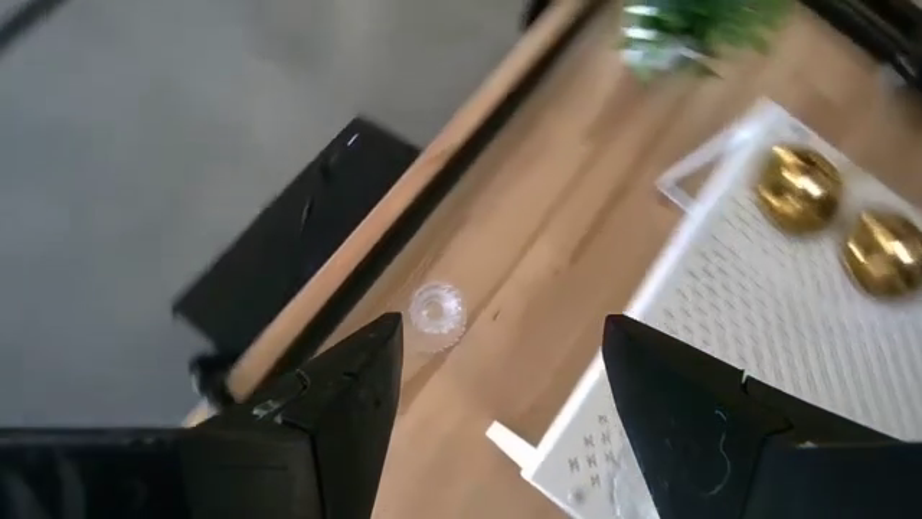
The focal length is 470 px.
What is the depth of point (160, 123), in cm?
125.1
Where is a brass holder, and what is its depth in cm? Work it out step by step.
Location: (798, 188)
Edges: (781, 230), (817, 152)
Apparent span = sqrt((817 - 781)^2 + (230 - 152)^2) = 86 px
Real span: about 6.3 cm
Depth = focal length * real span / apparent span = 470 * 6.3 / 86 = 34.4 cm
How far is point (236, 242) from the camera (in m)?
0.75
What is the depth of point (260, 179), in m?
1.26
